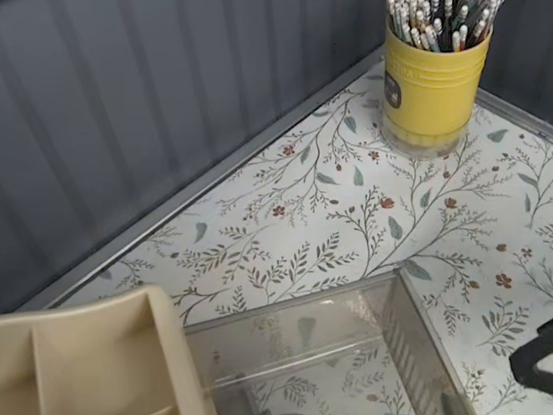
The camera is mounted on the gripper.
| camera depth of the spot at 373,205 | 60 cm |
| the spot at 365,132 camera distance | 67 cm |
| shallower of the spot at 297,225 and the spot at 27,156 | The spot at 27,156 |
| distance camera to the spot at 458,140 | 62 cm |
